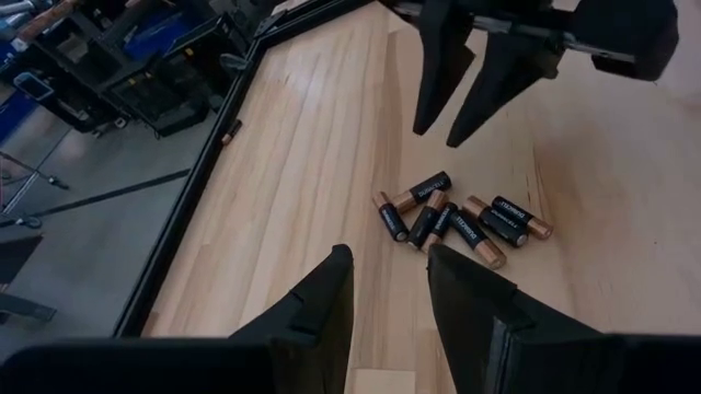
Q: Give the depth of the point at (76, 152) relative to the camera. No need to be exact.
A: 3679 millimetres
Q: For my depth test, please say which of the point at (552, 139) and the point at (199, 291) is the farther object.
A: the point at (199, 291)
Q: I'd like the distance from the camera to the point at (266, 113). No need to be exact.
A: 509 millimetres
Q: I need to know: is the point at (6, 207) nearer the camera than the point at (572, 298) is? Return a boolean.
A: false
Q: Find the depth of the point at (161, 304). No need to be exact.
A: 373 millimetres
Q: Between the point at (266, 113) and the point at (161, 304), what's the distance? No need to be exact.
A: 284 millimetres
Q: What's the straight distance from the point at (6, 207) over to the point at (572, 298)? No need to be exact.
A: 4354 millimetres
